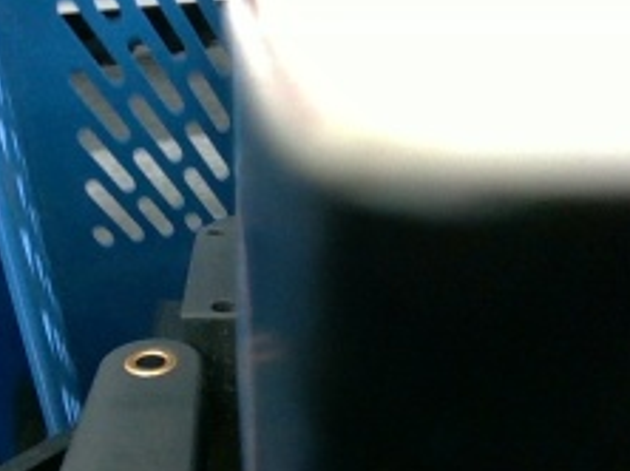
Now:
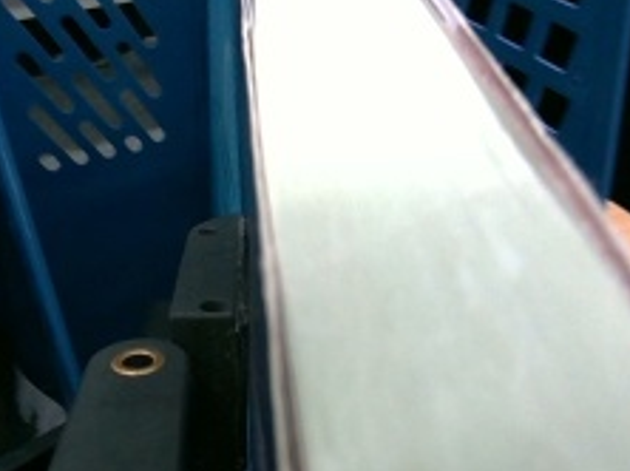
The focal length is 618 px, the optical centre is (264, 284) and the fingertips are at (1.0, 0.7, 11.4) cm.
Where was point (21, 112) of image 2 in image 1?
[78, 185]
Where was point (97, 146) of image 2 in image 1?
[155, 223]
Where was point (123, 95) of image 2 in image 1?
[188, 175]
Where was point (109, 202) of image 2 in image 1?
[161, 278]
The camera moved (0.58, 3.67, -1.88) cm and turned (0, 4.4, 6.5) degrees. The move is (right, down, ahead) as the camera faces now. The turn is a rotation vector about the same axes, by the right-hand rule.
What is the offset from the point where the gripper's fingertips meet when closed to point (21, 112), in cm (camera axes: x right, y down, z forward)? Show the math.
In image 1: (78, 185)
Lens distortion: small
With the camera's turn undone = (78, 185) rotated by (0, -4.4, -6.5) degrees = (15, 207)
Shift in y = 207 − 112 = 95 px
Pixels from centre = 207 − 284 = -77 px
Depth = (focal length × move down − pixels from centre × move ahead) ÷ shift = (618 × 3.67 − (-77) × (-1.88)) ÷ 95 = (2268.06 − 144.76) ÷ 95 = 2123.3 ÷ 95 = 22.4 cm
Right of the camera = (x − centre x) × depth ÷ focal length = (21 − 264) × 22.4 ÷ 618 = -8.8 cm
Down from the camera = (y − centre y) × depth ÷ focal length = (112 − 284) × 22.4 ÷ 618 = -6.2 cm
From the fingertips = (right, down, depth) − fingertips = (-8.8, -6.2, 22.4) − (1.0, 0.7, 11.4) = (-9.8, -6.9, 11.0) cm
Is that point where the fingertips would close? no
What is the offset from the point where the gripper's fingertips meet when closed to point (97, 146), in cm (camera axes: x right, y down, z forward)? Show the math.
In image 1: (155, 223)
Lens distortion: small
With the camera's turn undone = (155, 223) rotated by (0, -4.4, -6.5) degrees = (99, 238)
Shift in y = 238 − 146 = 92 px
Pixels from centre = 238 − 284 = -46 px
Depth = (focal length × move down − pixels from centre × move ahead) ÷ shift = (618 × 3.67 − (-46) × (-1.88)) ÷ 92 = (2268.06 − 86.48) ÷ 92 = 2181.58 ÷ 92 = 23.7 cm
Right of the camera = (x − centre x) × depth ÷ focal length = (97 − 264) × 23.7 ÷ 618 = -6.4 cm
Down from the camera = (y − centre y) × depth ÷ focal length = (146 − 284) × 23.7 ÷ 618 = -5.3 cm
From the fingertips = (right, down, depth) − fingertips = (-6.4, -5.3, 23.7) − (1.0, 0.7, 11.4) = (-7.4, -6.0, 12.3) cm
Is that point where the fingertips would close? no
